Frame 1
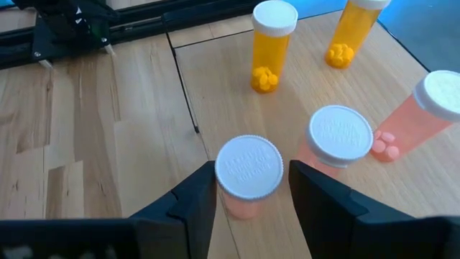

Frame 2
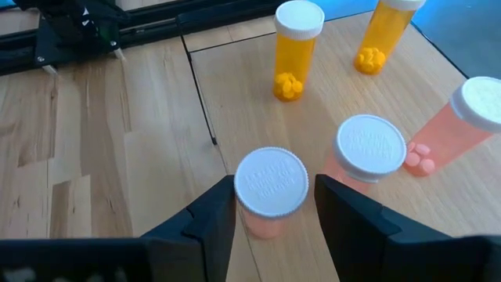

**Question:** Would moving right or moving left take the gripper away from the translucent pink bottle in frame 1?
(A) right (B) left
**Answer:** (B)

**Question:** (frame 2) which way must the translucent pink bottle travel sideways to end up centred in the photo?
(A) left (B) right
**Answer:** (A)

